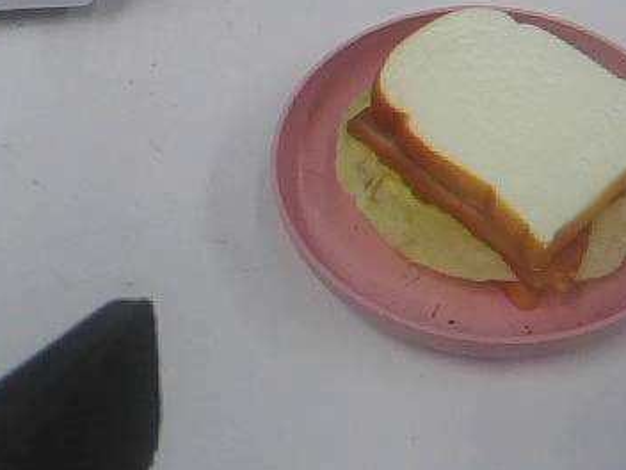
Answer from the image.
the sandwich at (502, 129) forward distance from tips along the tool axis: 278 mm
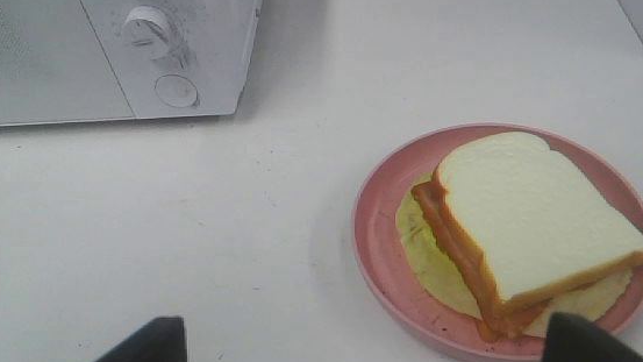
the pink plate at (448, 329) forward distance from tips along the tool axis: 227 mm
